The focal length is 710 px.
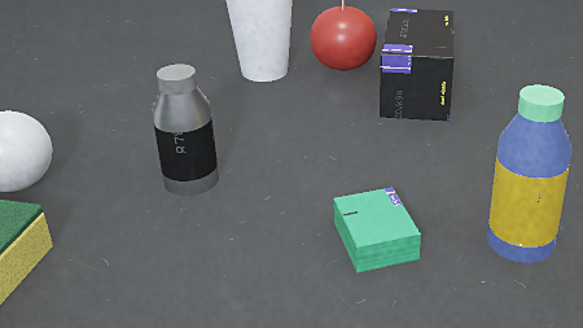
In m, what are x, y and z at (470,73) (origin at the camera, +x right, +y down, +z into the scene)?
(0.204, -0.103, 0.785)

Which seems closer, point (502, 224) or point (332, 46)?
point (502, 224)

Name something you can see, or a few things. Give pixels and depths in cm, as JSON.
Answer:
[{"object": "box", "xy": [417, 65], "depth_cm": 67.1}, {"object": "bottle", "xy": [530, 178], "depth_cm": 47.9}]

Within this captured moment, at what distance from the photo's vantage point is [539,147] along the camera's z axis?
1.540ft

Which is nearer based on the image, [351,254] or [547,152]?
[547,152]

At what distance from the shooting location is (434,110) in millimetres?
694

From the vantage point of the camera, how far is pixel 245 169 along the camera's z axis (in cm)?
64.6

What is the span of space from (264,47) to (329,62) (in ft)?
0.24

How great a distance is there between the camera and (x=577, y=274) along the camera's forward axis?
0.51 m

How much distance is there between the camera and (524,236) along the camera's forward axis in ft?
1.66

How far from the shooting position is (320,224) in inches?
22.55

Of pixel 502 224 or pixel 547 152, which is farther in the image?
pixel 502 224

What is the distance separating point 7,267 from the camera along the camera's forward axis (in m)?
0.52

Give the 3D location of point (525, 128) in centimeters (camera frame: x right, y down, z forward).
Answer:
(16.1, -2.4, 47.3)

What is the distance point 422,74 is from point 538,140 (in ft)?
0.73

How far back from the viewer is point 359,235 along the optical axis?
0.52 metres

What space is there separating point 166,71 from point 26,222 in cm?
15.2

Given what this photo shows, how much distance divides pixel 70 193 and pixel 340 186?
0.751 ft
